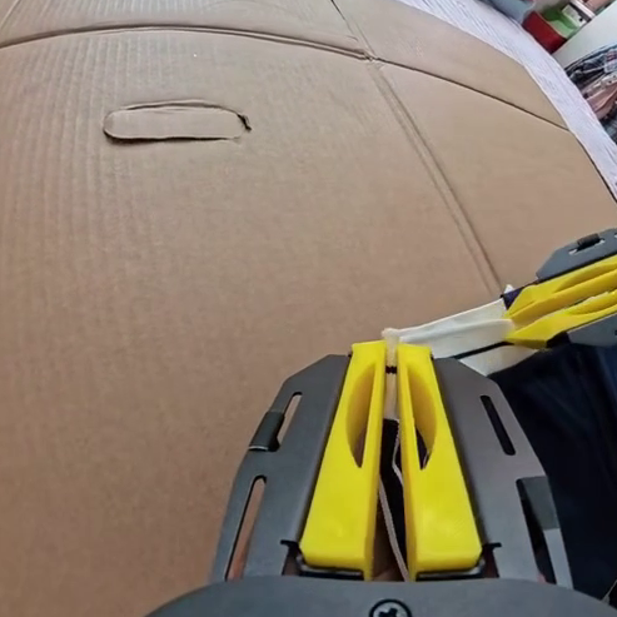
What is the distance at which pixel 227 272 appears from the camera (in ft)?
0.859

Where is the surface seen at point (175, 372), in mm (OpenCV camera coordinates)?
(-87, 39, 220)

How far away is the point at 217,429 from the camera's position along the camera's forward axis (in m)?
0.214

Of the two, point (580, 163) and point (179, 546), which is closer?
point (179, 546)

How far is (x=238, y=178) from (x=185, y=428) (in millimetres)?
208

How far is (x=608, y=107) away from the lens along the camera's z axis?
1568 millimetres

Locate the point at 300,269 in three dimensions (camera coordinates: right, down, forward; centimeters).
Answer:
(-0.6, -3.1, 28.5)

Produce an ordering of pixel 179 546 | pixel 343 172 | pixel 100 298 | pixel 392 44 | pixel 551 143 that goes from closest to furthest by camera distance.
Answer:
1. pixel 179 546
2. pixel 100 298
3. pixel 343 172
4. pixel 392 44
5. pixel 551 143

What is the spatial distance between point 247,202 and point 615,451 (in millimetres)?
532

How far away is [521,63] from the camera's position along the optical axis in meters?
0.984

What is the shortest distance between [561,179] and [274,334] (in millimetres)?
729

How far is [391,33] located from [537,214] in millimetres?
454

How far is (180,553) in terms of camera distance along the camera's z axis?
0.572ft

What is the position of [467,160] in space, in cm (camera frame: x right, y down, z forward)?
(22.3, -22.3, 46.0)

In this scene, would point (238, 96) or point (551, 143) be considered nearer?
point (238, 96)

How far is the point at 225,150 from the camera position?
30.8 cm

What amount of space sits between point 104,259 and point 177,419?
0.122m

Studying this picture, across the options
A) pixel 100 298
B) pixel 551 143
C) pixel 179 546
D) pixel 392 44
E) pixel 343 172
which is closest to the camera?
pixel 179 546

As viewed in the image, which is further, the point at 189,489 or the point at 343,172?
the point at 343,172

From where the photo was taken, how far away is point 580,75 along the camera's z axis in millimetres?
1709

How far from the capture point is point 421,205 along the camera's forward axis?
373 mm

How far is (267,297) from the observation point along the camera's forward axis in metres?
0.265

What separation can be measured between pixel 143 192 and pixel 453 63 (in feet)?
2.349
